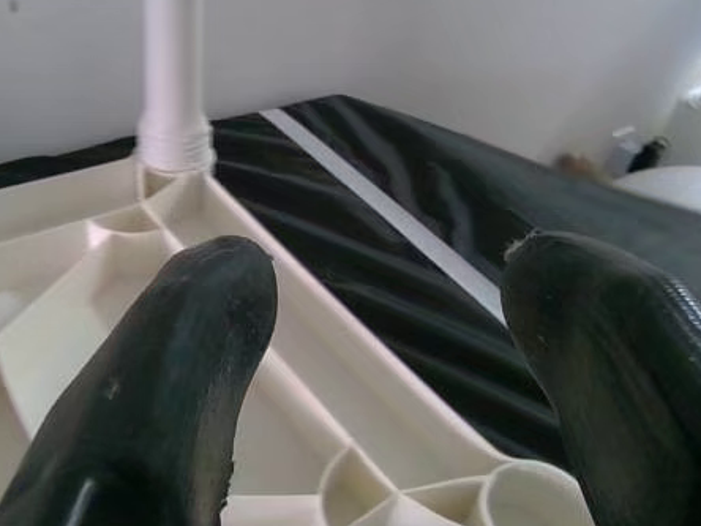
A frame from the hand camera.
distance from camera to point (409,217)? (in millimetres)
The depth is 536 mm.

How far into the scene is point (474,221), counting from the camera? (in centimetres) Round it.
It's roughly 55 cm from the lens.

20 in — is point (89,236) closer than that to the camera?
Yes

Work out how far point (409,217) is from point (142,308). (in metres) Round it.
It comes to 0.47 m.

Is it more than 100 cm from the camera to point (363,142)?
No

